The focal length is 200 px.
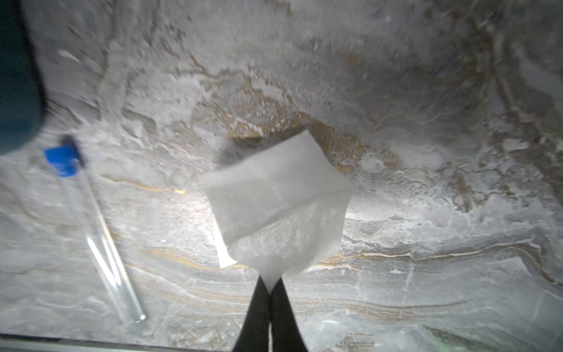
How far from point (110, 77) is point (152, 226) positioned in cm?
10.5

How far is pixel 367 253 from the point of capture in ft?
0.512

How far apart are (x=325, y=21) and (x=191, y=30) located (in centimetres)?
8.4

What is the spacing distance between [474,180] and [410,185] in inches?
1.69

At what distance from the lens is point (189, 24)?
0.124 m

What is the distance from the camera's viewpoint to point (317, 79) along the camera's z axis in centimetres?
12.8

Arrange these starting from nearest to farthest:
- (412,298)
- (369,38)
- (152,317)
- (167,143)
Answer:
1. (369,38)
2. (167,143)
3. (412,298)
4. (152,317)

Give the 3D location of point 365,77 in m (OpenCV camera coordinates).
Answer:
(0.059, -0.057, 0.126)

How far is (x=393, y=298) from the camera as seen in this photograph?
0.541ft

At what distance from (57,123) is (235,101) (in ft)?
0.438

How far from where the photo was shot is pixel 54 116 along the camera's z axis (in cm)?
14.3

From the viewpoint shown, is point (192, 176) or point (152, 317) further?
point (152, 317)

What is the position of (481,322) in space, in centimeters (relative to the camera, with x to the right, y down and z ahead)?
(17.6, 11.8, 16.6)

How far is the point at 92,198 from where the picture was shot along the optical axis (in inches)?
6.15

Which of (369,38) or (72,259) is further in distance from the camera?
(72,259)

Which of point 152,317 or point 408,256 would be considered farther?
point 152,317

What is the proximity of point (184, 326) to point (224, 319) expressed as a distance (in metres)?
0.040

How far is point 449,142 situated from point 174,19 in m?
0.195

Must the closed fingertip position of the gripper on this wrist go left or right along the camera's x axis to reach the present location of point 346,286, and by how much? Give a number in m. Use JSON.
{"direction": "right", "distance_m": 0.061}

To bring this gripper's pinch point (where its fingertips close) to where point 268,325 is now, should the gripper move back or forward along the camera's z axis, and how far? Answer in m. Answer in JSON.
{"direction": "back", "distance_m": 0.031}

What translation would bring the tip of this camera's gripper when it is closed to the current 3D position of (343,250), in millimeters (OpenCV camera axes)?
(56, 8, 62)

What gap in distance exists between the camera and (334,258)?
159 mm

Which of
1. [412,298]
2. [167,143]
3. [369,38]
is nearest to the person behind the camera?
[369,38]

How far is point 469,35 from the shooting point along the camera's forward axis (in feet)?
0.387

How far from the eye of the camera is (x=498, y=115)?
0.128 meters

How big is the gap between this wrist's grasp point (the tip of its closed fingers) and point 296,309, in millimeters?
101

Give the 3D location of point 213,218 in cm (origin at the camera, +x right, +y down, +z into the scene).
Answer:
(-4.7, 3.4, 15.6)
